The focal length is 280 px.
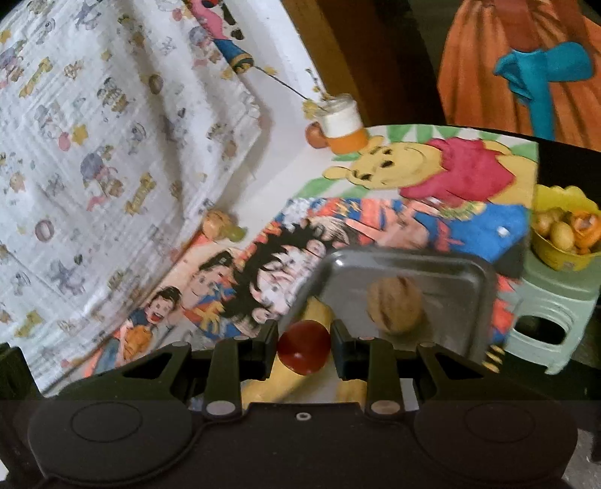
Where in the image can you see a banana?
(319, 316)

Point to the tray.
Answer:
(485, 278)

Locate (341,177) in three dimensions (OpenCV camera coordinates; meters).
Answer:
(0.065, -0.142, 0.472)

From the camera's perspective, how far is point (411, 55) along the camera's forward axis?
1.711 ft

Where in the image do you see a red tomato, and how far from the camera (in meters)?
[303,352], 0.125 meters

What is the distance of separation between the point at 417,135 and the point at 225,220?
15.07 inches

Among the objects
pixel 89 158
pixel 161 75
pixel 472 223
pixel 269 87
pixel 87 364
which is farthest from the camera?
pixel 269 87

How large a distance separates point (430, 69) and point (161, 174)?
645 millimetres

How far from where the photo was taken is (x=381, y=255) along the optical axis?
29.8 centimetres

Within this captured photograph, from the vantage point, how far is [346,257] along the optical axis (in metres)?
0.326

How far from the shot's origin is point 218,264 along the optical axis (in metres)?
0.448

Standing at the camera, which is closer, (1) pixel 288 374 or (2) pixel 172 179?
(1) pixel 288 374

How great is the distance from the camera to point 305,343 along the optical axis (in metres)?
0.127

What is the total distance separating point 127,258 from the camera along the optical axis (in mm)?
395

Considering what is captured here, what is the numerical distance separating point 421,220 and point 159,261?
1.357 feet

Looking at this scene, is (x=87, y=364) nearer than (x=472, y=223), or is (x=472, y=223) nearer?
(x=472, y=223)

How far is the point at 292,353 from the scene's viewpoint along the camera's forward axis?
0.125 meters

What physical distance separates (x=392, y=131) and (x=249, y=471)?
1.881 feet

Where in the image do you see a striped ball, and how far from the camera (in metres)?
(394, 310), 0.213 metres

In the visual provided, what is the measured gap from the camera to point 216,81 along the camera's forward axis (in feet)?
1.356

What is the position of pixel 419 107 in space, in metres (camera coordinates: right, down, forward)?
(0.314, -0.413, 0.637)
